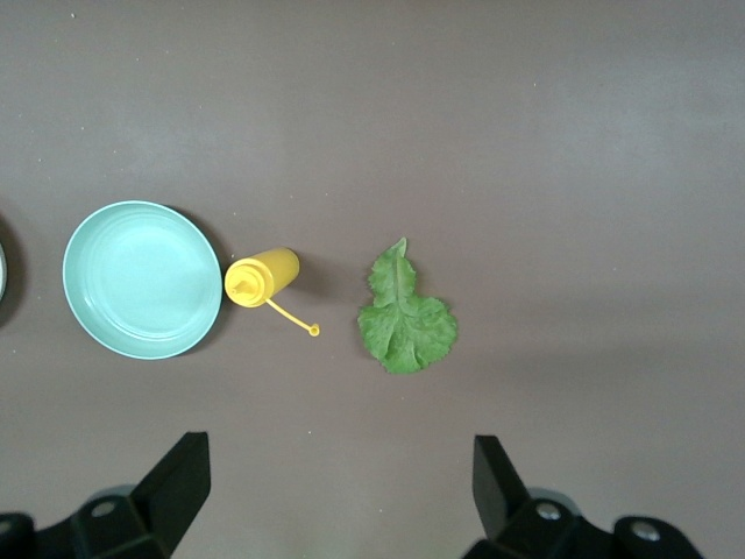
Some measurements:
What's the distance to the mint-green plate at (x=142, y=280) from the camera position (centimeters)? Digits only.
57
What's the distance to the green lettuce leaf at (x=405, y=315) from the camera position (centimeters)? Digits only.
56
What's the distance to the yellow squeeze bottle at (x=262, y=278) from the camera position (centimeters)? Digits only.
42
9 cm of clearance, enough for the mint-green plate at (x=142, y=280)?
nope
